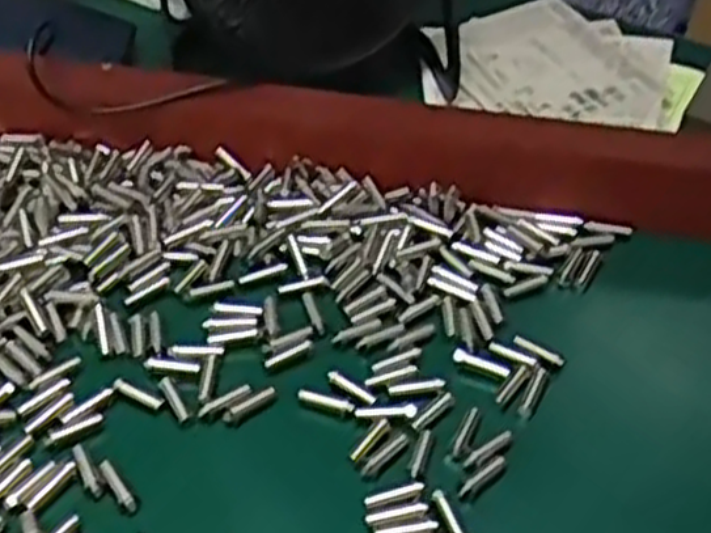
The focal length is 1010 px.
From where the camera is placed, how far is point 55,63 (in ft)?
1.501

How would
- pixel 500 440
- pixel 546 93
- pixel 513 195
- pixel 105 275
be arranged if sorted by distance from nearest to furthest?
pixel 500 440 → pixel 105 275 → pixel 513 195 → pixel 546 93

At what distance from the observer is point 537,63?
0.524 metres

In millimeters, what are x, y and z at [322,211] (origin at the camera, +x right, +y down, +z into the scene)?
(-14, -23, 428)

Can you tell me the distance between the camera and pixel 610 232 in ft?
1.418

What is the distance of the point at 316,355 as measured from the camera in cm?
38.1

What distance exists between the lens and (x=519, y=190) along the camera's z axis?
446 millimetres

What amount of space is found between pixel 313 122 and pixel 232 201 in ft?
0.165

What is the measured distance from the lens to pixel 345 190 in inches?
17.18

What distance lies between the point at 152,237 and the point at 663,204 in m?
0.216

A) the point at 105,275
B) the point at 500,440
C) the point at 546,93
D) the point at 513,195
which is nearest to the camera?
the point at 500,440

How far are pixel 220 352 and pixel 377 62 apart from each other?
0.757 feet

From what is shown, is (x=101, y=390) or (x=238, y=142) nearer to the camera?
(x=101, y=390)

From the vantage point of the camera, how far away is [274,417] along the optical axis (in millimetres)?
361

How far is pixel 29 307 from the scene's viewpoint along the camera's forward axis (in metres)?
0.383

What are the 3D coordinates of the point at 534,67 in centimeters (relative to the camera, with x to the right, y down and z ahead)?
(9.2, -10.2, 52.1)

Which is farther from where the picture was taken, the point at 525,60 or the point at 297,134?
the point at 525,60

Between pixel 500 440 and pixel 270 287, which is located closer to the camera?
pixel 500 440

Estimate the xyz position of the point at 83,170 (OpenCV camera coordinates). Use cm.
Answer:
(-11.9, -4.2, 43.8)

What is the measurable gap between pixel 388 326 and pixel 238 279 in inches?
2.58

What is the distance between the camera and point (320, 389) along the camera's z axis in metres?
0.366

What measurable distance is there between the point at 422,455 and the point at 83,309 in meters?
0.144

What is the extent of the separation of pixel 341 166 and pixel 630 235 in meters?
0.128
